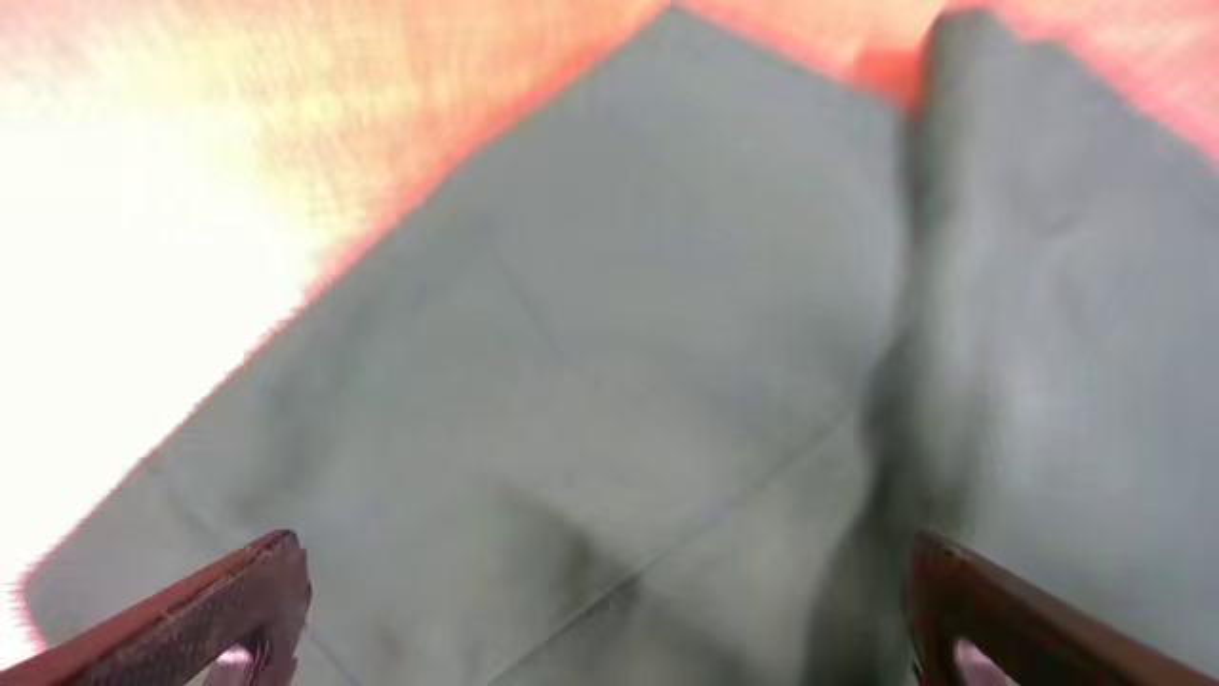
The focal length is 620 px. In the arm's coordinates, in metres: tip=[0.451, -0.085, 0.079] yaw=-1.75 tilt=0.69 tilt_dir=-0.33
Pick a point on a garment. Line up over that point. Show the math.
Garment: at (759, 324)
Where the gripper would land: (569, 524)
Gap right in the image ≈ 0.062 m
Gap up in the image ≈ 0.064 m
Image right, in the arm's axes = (cos(yaw), sin(yaw)) = (cos(-1.75), sin(-1.75)) = (-0.178, -0.984)
Image up, in the arm's axes = (-sin(yaw), cos(yaw)) = (0.984, -0.178)
Move = gap right * image right + gap up * image up = 0.062 * (-0.178, -0.984) + 0.064 * (0.984, -0.178) = (0.052, -0.072) m
Goal = tip + move = (0.451, -0.085) + (0.052, -0.072) = (0.503, -0.157) m
Length of the move = sqrt(0.052^2 + (-0.072)^2) = 0.089 m
Lined up before moving (within 0.02 m)? 0.089 >= 0.02, so no
